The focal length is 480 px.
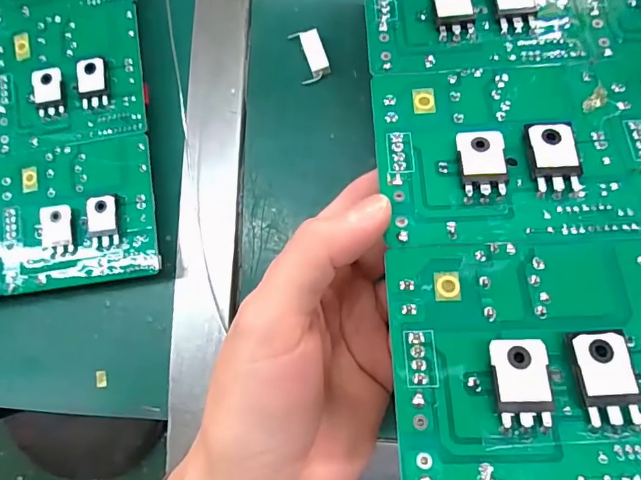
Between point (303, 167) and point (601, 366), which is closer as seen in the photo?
point (601, 366)

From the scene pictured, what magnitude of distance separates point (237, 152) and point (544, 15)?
155 millimetres

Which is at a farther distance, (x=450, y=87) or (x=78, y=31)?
(x=78, y=31)

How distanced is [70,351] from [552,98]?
26.0 centimetres

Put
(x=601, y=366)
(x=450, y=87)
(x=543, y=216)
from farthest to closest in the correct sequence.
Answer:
(x=450, y=87) > (x=543, y=216) > (x=601, y=366)

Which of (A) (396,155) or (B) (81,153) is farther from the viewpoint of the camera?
(B) (81,153)

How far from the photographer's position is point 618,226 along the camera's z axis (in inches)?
6.05

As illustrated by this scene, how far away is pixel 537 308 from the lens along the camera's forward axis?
0.145 m

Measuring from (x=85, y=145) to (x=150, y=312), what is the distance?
0.093 metres

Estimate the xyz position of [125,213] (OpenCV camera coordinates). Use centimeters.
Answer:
(-9.7, -1.3, 23.8)

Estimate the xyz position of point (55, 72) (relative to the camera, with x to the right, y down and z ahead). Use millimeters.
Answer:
(-138, -87, 248)

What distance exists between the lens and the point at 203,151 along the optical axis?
10.05 inches

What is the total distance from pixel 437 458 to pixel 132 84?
223 millimetres

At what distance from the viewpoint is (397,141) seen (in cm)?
17.2

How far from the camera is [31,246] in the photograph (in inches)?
9.59

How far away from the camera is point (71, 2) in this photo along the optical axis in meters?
0.256

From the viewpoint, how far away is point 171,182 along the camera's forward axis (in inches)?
9.84

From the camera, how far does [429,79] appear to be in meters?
0.182

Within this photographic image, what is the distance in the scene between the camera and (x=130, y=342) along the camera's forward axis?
10.02 inches

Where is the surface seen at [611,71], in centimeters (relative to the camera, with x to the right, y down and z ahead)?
(10.8, -6.3, 17.8)

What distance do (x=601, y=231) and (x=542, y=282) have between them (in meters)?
0.027

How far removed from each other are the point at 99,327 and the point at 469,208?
202mm

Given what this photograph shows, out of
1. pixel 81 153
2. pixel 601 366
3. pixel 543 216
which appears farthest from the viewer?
pixel 81 153
